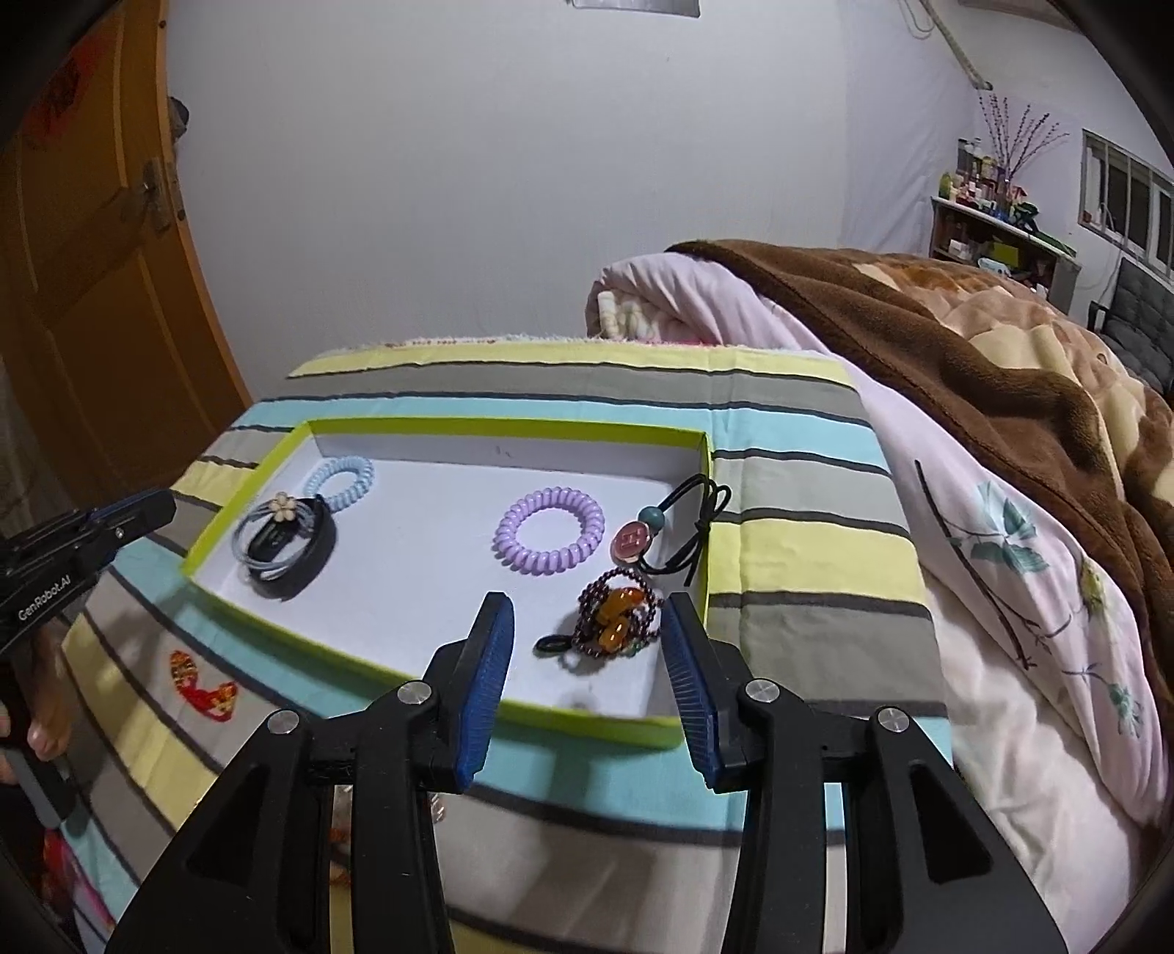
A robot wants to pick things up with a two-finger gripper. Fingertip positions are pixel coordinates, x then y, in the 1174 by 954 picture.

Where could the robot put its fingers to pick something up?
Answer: [[473, 565], [620, 497]]

